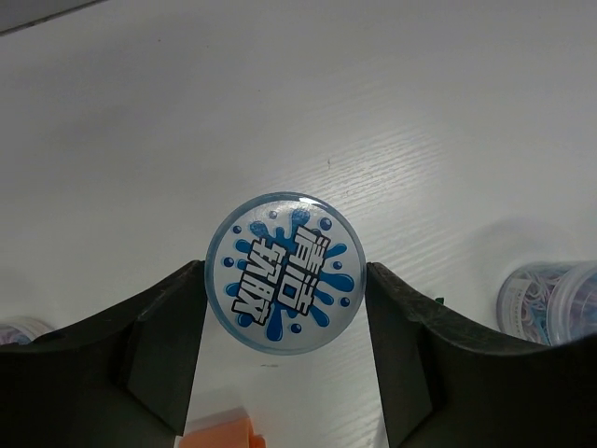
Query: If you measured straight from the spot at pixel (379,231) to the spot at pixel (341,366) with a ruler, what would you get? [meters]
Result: 0.08
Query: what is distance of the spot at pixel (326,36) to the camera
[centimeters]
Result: 22
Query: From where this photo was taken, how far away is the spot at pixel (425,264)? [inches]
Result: 8
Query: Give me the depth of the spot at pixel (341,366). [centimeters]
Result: 20
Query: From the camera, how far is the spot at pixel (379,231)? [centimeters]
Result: 21
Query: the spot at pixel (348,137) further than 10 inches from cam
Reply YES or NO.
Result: NO
